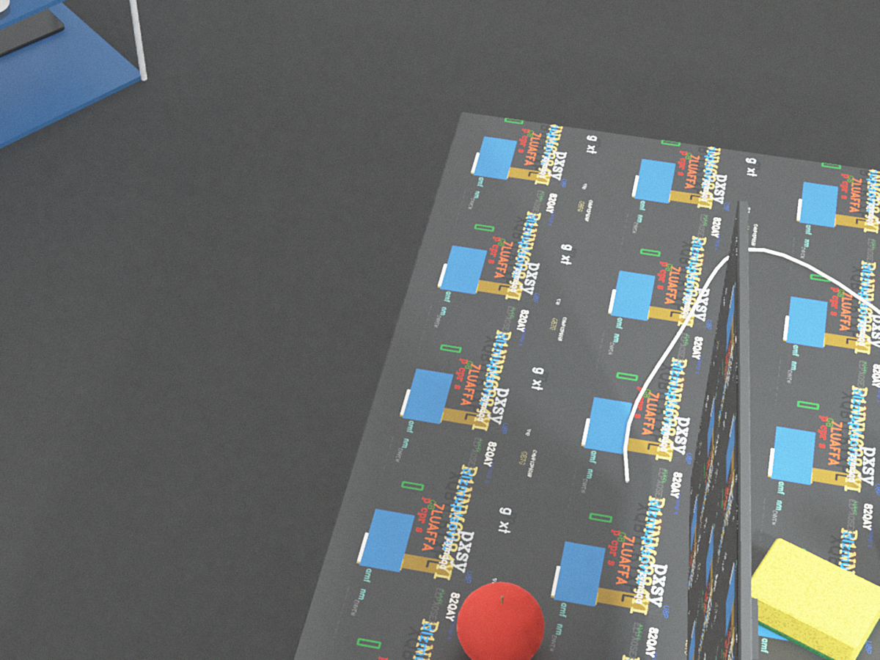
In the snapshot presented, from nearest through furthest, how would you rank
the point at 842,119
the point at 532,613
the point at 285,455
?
the point at 532,613 → the point at 285,455 → the point at 842,119

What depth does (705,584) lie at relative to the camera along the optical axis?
1.459 metres

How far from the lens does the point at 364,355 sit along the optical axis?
2819 mm

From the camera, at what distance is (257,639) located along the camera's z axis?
2469 millimetres

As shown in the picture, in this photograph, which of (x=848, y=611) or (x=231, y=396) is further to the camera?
(x=231, y=396)

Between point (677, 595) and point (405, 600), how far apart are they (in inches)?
10.06

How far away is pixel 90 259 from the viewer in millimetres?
2957

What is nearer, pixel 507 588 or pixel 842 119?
pixel 507 588

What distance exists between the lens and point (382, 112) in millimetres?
3206

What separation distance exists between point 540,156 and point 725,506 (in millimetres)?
880

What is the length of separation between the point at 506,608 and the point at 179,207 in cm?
155.1

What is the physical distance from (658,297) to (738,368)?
2.183 feet

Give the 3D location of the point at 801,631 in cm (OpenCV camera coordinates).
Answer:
(33.0, 27.5, 168.3)

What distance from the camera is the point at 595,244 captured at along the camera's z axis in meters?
2.057

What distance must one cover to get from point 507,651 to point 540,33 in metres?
1.916

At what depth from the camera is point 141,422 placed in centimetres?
272.6

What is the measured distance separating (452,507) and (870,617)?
409 millimetres

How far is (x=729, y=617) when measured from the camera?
1.254m

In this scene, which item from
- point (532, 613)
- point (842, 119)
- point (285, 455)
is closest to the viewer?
point (532, 613)

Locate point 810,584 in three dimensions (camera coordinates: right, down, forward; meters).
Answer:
(0.341, 0.235, 1.698)

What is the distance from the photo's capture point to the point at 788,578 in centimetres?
170.2

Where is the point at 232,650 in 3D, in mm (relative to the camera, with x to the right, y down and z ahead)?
(-276, 427, 2457)
